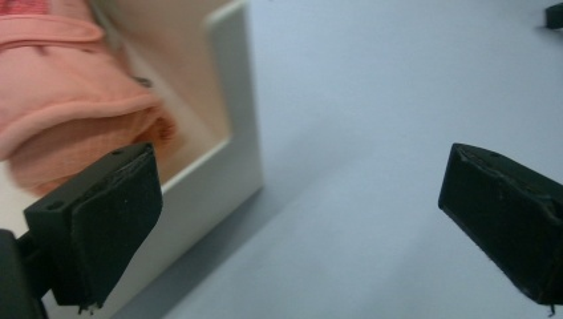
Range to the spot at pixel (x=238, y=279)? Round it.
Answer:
approx. 7 inches
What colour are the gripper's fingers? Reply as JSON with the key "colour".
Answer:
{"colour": "black"}
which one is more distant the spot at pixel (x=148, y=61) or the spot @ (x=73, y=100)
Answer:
the spot at pixel (x=148, y=61)
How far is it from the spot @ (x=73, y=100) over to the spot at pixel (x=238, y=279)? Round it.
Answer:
approx. 5 inches
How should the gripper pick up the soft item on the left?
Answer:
Reach in from above and pinch a fold of the fabric, keeping the fingers clear of the container's walls.
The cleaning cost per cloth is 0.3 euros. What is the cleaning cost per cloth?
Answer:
It costs 0.3 euros per cloth.
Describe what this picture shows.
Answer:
A gripper with two dark fingers is over a pale blue-grey surface, beside a white box holding peach-coloured fabric.
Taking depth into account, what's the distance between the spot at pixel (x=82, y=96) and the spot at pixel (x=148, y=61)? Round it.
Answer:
approx. 4 inches
